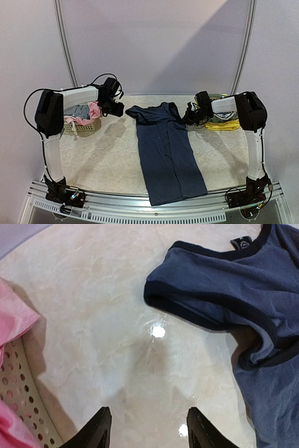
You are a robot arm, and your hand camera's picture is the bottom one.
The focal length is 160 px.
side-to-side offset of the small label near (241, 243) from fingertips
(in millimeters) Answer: right by 130 millimeters
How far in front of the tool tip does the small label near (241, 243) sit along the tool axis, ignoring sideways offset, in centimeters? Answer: 14.7 centimeters
